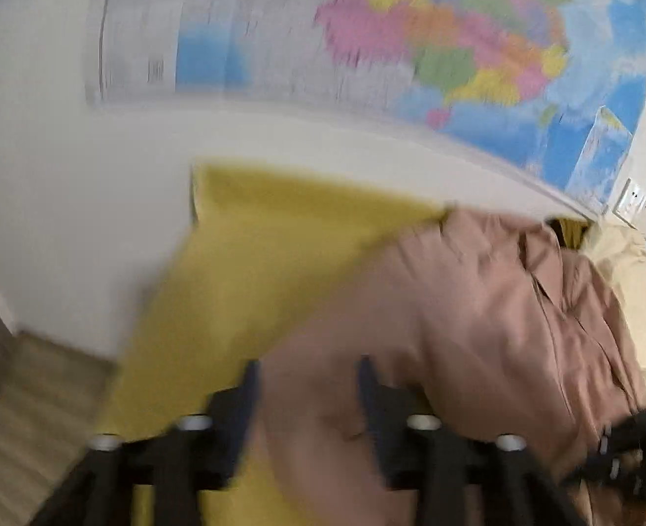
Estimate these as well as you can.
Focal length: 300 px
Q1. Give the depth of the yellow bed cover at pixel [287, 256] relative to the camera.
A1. 0.284 metres

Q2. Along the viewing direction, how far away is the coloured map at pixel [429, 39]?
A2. 0.287 metres

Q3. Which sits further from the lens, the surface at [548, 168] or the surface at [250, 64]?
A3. the surface at [548, 168]

